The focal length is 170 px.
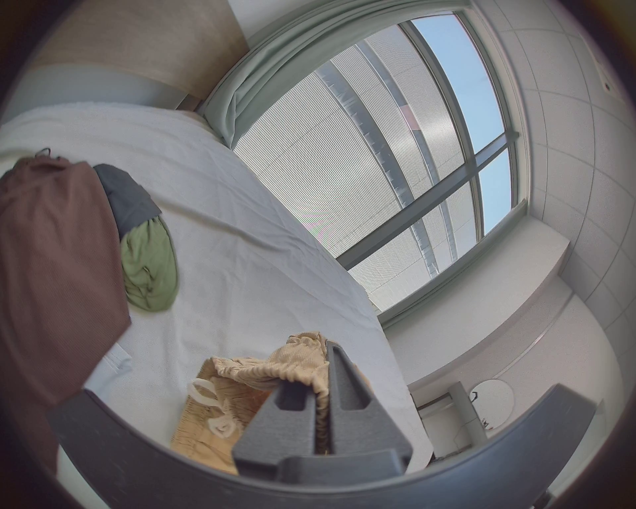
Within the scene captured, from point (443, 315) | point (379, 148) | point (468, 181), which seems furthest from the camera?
point (443, 315)

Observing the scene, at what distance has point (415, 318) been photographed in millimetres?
1792

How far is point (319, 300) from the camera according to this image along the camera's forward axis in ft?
2.18

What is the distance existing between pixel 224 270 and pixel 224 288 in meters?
0.04

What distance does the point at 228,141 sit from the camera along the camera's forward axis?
79.8 cm

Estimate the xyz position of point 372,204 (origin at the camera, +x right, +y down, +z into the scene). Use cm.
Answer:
(45.5, -41.7, 135.4)

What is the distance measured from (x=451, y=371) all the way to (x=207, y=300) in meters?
2.82

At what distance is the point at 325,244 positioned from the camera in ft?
4.92

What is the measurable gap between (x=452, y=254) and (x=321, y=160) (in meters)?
1.85

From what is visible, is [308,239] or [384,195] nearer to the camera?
[308,239]

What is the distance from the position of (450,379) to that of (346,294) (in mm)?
2197

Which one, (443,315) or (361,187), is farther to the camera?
(443,315)

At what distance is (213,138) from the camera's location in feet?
2.33

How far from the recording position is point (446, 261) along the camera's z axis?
1.77 m

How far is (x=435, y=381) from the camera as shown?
1.67 m

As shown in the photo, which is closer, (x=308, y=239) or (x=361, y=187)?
(x=308, y=239)

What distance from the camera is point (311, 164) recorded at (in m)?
1.09

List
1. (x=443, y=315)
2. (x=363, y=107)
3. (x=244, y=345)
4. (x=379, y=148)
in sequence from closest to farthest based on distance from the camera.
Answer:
(x=244, y=345) → (x=363, y=107) → (x=379, y=148) → (x=443, y=315)

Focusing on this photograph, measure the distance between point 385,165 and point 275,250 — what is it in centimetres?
111.4

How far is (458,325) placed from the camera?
1.45 meters

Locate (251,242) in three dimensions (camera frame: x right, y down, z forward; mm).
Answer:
(-201, -36, 505)

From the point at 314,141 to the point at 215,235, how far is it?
958 millimetres

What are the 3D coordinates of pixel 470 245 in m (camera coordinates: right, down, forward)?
(1.934, -0.115, 1.710)
